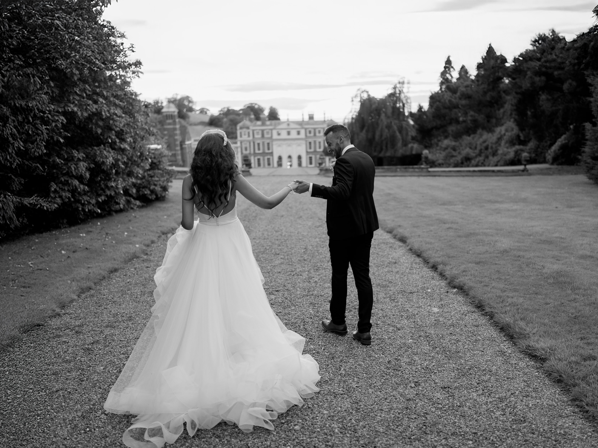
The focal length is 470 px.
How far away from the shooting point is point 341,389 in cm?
385

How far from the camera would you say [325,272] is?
25.1 ft

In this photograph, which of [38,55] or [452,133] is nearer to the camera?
[38,55]

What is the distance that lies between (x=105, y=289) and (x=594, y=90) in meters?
20.7

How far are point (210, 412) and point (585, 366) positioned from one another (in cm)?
312

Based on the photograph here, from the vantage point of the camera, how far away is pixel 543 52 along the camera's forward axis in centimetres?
2793

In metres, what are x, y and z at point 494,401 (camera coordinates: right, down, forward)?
(1.46, 1.34, 3.60)

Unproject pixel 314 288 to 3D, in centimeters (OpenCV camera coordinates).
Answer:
(22, 92, 676)

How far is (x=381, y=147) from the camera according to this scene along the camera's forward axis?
38758mm

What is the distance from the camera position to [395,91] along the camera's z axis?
3882 cm

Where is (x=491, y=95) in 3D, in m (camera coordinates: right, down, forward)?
(14.76, -9.88, 36.76)

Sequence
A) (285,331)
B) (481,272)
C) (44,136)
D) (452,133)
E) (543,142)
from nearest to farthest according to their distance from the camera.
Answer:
(285,331) < (481,272) < (44,136) < (543,142) < (452,133)

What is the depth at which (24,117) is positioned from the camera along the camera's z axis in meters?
9.12

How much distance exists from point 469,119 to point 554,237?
38696 mm

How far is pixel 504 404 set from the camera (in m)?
3.57

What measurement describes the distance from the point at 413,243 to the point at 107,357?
6672mm

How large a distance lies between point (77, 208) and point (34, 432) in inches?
398

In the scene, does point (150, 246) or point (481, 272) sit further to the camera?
point (150, 246)

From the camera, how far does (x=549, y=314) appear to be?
539cm

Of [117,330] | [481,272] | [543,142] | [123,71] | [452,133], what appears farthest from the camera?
[452,133]

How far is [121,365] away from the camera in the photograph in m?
4.30

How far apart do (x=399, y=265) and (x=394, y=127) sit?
31.7m

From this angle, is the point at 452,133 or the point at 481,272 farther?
the point at 452,133
